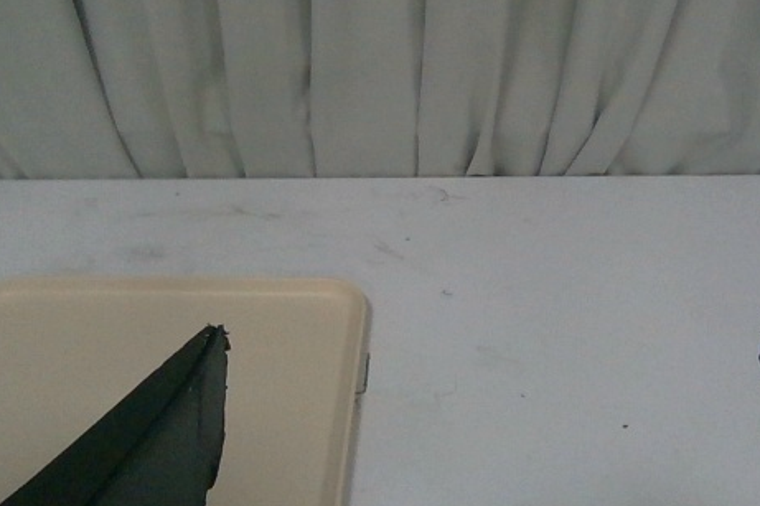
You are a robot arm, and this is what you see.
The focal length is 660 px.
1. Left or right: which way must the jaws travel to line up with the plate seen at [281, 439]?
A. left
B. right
A. left
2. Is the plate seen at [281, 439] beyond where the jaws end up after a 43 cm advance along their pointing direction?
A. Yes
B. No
B. No
